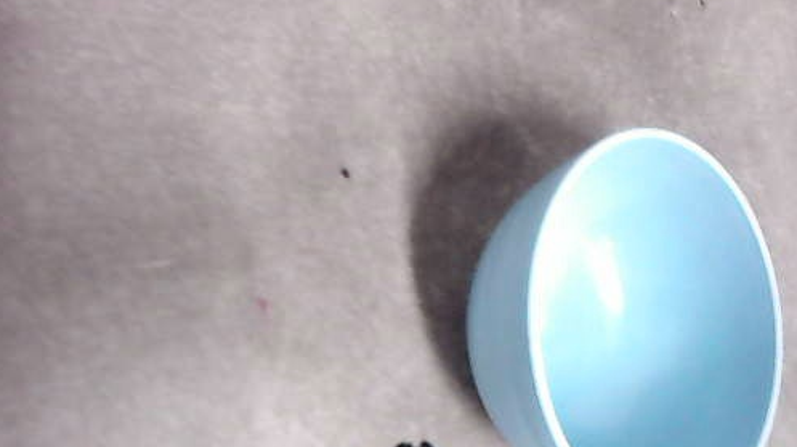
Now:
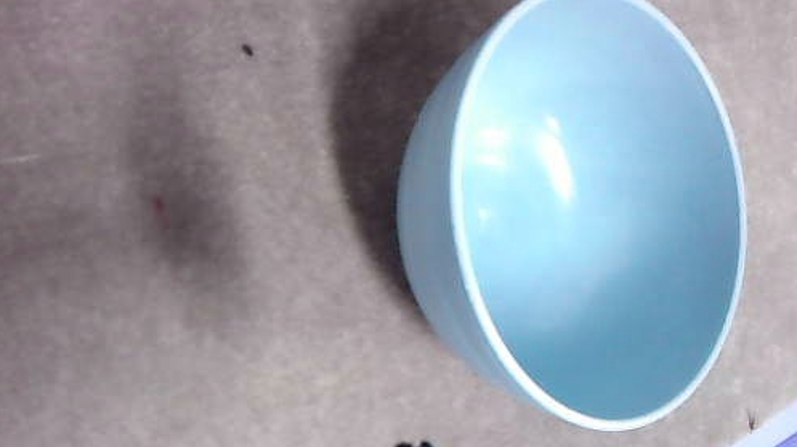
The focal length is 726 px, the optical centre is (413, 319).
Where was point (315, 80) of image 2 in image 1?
[399, 199]
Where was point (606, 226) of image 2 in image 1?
[649, 335]
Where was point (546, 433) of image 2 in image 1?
out of view
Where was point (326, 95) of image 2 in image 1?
[407, 211]
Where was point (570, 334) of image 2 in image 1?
[614, 434]
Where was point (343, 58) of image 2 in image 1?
[424, 179]
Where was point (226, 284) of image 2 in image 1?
[314, 377]
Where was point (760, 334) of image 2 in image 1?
[787, 438]
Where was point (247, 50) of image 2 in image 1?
[345, 173]
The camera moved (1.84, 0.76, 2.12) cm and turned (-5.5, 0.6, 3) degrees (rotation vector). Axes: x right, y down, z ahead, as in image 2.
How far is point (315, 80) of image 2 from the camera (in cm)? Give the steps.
Match in image 1: (399, 199)
Lens distortion: small
Corrected for the turn = (399, 199) rotated by (5.5, -0.6, -3) degrees = (383, 127)
Disparity in x = 383 - 315 = 68 px
Pixels from centre = 383 - 413 = -30 px
Depth = (focal length * move right - pixels from centre * move ahead) / disparity = (726 * 1.84 - (-30) * 2.12) / 68 = (1335.84 - (-63.6)) / 68 = 1399.44 / 68 = 20.6 cm
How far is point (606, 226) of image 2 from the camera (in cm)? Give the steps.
Match in image 1: (649, 335)
Lens distortion: small
Corrected for the turn = (649, 335) rotated by (5.5, -0.6, -3) degrees = (640, 253)
Disparity in x = 640 - 606 = 34 px
Pixels from centre = 640 - 413 = 227 px
Depth = (focal length * move right - pixels from centre * move ahead) / disparity = (726 * 1.84 - 227 * 2.12) / 34 = (1335.84 - 481.24) / 34 = 854.6 / 34 = 25.1 cm
